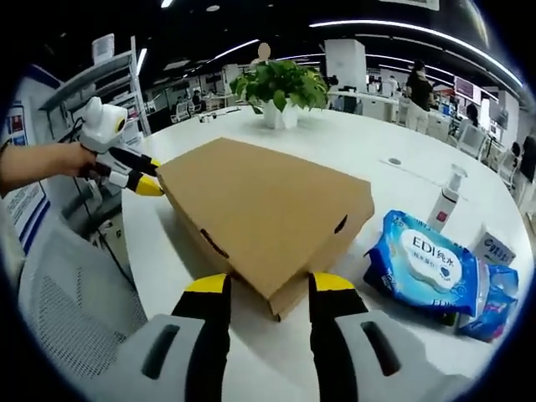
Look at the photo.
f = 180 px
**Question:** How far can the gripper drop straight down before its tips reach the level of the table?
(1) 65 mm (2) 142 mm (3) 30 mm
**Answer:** 1

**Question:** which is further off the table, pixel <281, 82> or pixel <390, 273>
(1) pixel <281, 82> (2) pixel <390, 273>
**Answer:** 1

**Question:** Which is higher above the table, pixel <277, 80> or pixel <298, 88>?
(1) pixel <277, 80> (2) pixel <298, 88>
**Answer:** 1

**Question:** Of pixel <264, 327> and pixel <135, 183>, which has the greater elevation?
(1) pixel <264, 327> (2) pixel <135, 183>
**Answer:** 2

